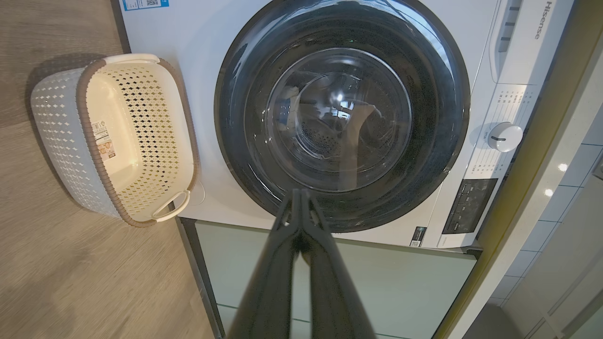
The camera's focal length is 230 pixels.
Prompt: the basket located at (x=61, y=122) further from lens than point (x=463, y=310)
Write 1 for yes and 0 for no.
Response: 0

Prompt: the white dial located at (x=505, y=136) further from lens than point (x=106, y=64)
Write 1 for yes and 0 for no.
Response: 1

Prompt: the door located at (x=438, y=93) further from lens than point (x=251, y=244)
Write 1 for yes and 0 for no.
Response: 0

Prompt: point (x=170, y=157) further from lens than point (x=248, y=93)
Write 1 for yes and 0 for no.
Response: 1

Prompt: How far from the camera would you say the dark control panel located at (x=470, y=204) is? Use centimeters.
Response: 48.0 cm

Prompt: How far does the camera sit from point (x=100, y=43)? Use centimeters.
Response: 43.8 cm

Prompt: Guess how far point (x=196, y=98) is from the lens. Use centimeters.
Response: 49.5 cm

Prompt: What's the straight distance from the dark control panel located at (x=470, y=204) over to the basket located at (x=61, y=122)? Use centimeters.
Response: 74.2 cm

